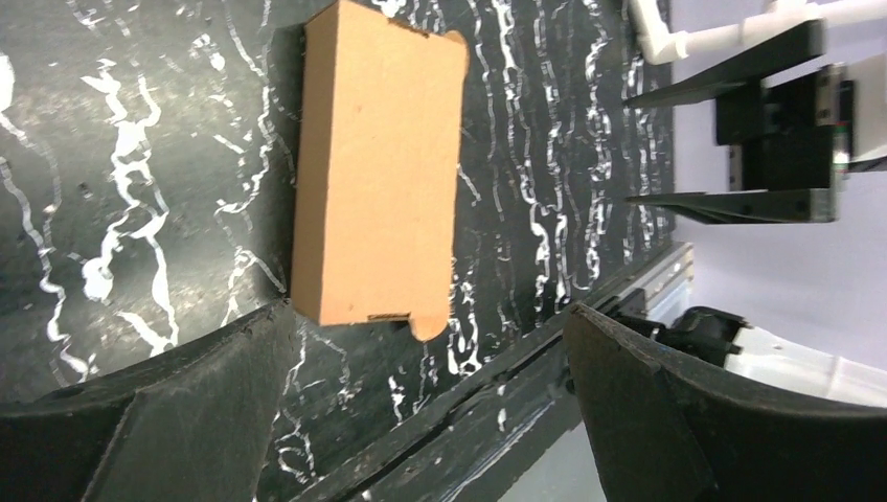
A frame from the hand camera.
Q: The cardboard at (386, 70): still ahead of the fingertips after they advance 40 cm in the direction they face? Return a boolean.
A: false
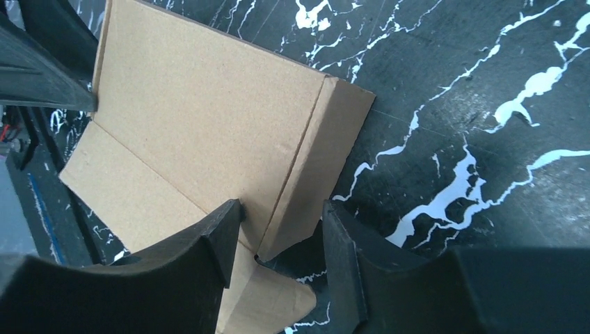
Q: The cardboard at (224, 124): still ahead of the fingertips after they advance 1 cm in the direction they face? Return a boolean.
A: true
